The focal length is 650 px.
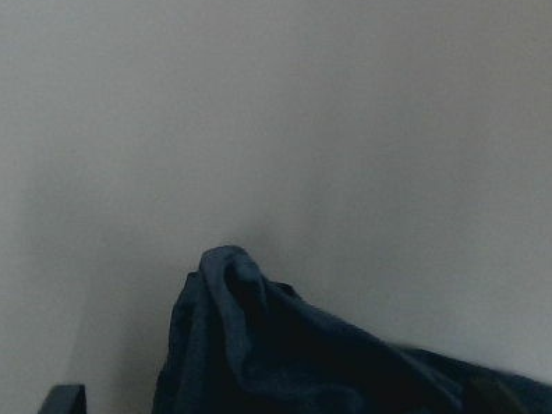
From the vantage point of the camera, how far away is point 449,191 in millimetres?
324

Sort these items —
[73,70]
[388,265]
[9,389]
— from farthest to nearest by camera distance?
[388,265], [73,70], [9,389]

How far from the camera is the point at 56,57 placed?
0.263 m

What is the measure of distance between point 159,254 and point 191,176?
3.6cm

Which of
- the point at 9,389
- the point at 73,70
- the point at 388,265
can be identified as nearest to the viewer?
the point at 9,389

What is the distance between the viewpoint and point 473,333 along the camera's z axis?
306 millimetres

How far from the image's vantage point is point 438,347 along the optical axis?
0.298 metres

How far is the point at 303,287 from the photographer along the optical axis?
0.913 feet

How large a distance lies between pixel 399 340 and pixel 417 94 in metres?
0.123

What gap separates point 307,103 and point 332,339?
10.8cm

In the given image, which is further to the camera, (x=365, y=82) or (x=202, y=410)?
(x=365, y=82)

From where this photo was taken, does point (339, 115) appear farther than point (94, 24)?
Yes

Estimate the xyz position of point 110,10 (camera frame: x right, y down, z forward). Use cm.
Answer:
(-7.3, -8.8, 28.0)

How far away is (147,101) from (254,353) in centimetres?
11.4

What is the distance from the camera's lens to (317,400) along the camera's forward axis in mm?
264

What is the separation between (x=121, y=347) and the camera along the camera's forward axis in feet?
0.804

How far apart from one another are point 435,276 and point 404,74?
0.334ft

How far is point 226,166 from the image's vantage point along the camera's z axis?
0.280m

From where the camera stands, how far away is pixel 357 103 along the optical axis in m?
0.315

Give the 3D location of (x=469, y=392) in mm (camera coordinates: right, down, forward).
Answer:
(41, 40, 146)

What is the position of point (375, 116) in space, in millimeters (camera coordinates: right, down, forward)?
(48, -44, 318)

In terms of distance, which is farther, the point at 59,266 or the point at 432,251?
the point at 432,251

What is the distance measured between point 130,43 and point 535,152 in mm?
217
